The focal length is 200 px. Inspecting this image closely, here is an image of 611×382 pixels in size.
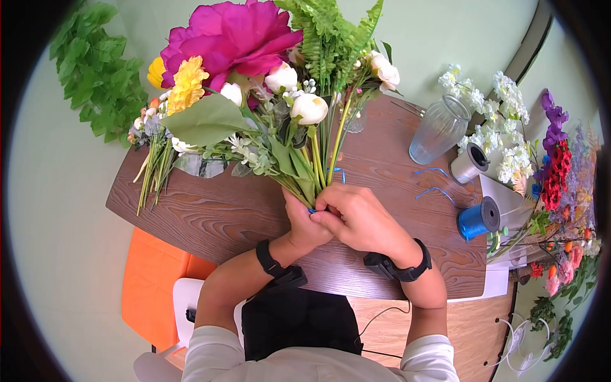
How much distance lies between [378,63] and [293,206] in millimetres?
218

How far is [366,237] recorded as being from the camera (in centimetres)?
21.7

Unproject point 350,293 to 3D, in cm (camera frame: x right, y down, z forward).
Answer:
(7.8, 19.4, 33.9)

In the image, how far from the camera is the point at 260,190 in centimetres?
41.2

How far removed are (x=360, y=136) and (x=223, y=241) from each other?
1.348ft

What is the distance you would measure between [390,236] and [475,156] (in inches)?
15.81

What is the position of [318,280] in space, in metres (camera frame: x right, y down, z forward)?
(0.016, 0.164, 0.345)

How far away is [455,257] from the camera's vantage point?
36.5cm

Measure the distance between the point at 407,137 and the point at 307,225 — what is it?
1.363 ft

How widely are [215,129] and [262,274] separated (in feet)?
0.805

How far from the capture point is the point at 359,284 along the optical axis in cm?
34.3

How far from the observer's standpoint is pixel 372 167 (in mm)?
446

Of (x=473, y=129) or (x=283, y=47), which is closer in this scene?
(x=283, y=47)

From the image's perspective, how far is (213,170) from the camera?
0.688ft

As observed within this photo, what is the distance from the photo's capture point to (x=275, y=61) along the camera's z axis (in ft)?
0.457

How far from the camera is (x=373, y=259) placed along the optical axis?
28.0 cm

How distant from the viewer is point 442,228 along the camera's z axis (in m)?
0.390

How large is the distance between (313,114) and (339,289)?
32.1 centimetres

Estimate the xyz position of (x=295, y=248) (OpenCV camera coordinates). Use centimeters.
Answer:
(-2.3, 8.7, 30.1)
